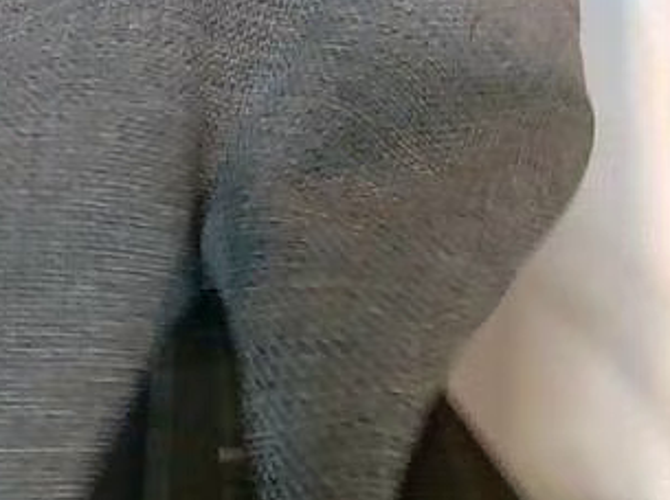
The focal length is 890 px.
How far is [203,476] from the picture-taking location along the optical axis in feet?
0.237

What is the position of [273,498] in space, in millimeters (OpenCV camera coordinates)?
(-5, 20, 71)

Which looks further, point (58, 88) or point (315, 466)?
point (58, 88)

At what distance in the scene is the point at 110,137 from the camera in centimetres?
10.1

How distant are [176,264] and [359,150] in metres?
0.023

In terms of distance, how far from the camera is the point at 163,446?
0.247ft

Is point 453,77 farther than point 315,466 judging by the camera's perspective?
Yes

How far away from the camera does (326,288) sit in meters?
0.083

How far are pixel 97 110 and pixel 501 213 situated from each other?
4.8 centimetres

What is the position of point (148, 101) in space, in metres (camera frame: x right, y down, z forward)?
(-0.022, -0.017, 0.102)

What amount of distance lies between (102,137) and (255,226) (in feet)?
0.081

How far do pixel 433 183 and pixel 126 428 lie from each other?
0.041 metres

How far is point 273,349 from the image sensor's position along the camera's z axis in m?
0.079

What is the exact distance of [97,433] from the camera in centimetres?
9.0

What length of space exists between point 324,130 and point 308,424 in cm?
3.4

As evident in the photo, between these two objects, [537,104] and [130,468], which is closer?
[130,468]

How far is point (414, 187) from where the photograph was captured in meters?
0.094

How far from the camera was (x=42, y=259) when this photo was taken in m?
0.097

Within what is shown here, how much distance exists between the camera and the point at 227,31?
10.5 centimetres

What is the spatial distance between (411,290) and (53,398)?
3.9 centimetres

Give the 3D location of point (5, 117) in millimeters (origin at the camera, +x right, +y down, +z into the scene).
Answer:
(-41, -16, 105)
